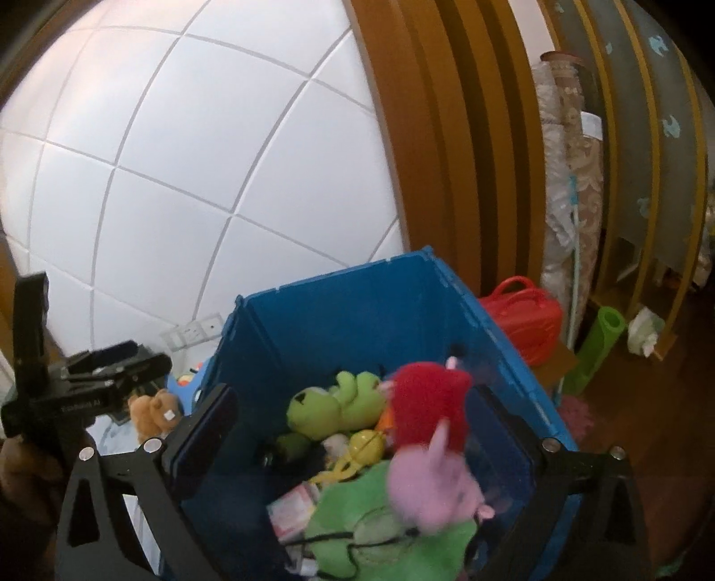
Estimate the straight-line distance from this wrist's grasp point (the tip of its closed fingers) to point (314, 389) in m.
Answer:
0.409

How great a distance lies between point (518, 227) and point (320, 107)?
0.673 meters

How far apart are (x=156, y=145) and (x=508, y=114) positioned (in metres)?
0.948

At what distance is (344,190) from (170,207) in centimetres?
49.9

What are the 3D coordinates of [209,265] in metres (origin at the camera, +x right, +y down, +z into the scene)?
(-0.425, -0.103, 0.720)

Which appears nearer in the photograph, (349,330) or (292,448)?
(292,448)

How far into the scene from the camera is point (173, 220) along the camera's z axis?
619mm

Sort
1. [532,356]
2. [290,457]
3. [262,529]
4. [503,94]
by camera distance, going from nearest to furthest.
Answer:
[262,529] → [290,457] → [503,94] → [532,356]

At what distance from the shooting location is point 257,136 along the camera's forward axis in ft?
2.011

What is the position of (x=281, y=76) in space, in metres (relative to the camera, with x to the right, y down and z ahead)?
(-0.202, -0.608, 0.548)

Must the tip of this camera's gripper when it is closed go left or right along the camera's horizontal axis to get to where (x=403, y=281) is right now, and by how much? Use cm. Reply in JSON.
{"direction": "right", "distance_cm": 9.7}

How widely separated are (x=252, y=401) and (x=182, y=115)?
28.37 inches

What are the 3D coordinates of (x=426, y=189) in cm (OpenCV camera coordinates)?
(17.8, -28.2, 65.0)

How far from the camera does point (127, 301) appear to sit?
2.092ft

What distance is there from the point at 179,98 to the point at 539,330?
1180mm

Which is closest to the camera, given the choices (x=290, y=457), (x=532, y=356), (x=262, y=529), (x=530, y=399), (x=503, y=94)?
(x=530, y=399)

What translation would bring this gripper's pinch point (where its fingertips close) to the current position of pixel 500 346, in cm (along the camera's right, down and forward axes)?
(17.0, 1.8, 16.3)

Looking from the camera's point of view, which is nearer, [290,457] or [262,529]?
[262,529]

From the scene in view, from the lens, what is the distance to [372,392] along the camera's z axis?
0.531m

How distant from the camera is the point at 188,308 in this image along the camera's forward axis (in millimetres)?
742

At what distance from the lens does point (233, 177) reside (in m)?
0.641

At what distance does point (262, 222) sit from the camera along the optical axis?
0.733 m

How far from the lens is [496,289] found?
759mm

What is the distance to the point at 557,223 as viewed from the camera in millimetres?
707

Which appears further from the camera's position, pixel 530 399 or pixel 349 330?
pixel 349 330

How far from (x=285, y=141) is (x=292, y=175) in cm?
10.4

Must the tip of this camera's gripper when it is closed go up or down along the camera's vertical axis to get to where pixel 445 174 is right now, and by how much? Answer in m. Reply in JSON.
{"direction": "up", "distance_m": 0.359}
